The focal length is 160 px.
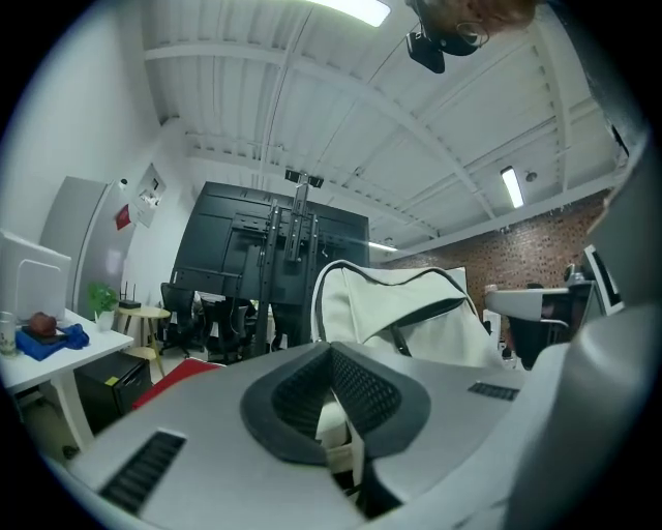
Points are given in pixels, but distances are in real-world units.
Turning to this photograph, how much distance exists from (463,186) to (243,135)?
3.594 m

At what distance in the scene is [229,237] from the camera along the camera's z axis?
2.617 feet

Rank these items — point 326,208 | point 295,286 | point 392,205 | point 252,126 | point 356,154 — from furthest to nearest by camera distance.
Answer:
point 392,205 → point 356,154 → point 252,126 → point 326,208 → point 295,286

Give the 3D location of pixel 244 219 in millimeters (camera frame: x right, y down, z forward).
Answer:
(-465, -236, 781)

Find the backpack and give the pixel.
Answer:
(399,311)

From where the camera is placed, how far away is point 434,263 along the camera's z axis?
12.554ft

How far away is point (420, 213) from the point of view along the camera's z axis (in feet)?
10.469

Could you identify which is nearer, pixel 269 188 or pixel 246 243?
pixel 246 243

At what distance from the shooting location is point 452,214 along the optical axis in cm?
300.3

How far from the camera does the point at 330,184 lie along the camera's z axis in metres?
2.545

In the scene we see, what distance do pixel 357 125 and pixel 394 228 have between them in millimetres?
2940

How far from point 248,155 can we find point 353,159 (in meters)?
1.581

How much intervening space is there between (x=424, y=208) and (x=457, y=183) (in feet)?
3.052

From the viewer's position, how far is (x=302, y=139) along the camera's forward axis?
5.651 feet

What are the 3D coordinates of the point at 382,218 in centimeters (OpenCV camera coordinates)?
(127.7, -106.5, 359.5)

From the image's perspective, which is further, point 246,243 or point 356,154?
point 356,154

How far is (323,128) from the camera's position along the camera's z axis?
1566mm

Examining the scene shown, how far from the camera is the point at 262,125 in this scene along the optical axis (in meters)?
1.494
